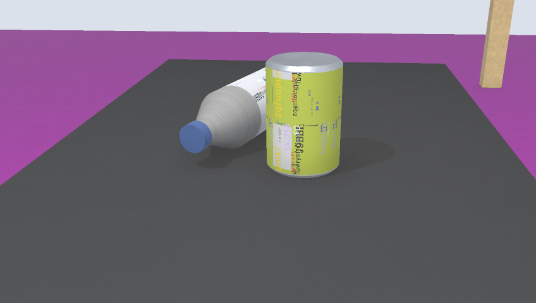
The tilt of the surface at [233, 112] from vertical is 35°.
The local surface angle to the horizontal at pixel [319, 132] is 90°.
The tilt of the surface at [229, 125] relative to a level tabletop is 79°.
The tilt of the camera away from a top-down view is 68°.
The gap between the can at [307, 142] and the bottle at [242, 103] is 1.0 in.
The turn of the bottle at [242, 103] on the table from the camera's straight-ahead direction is 27°.
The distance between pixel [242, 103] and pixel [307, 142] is 3.8 in.
